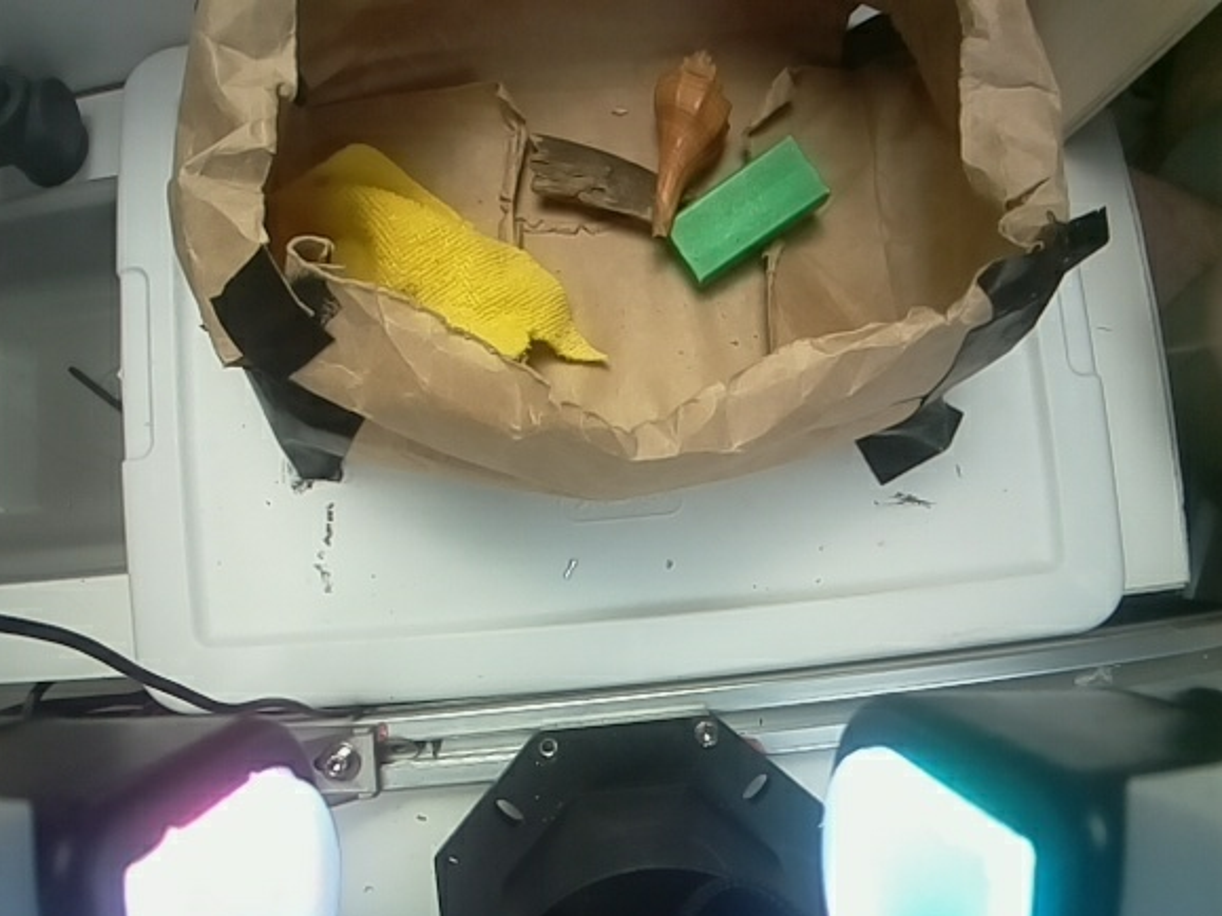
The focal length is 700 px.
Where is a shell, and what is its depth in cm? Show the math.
Location: (686, 117)
Edges: (656, 143), (719, 144)
Size in pixels = √((719 - 656)² + (144 - 143)²) = 63 px
Real size ≈ 2.5 cm
Depth = focal length × real size / size in pixels = 700 × 2.5 / 63 = 27.8 cm
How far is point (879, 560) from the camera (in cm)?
27.3
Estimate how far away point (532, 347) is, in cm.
27.3
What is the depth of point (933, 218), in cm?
25.9
